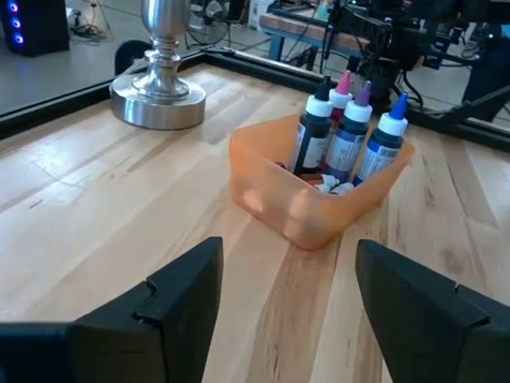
how far r the fingers from the orange box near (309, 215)
A rough figure will do. Answer in a sentence. Answer: The gap from the gripper tips to the orange box is around 20cm.
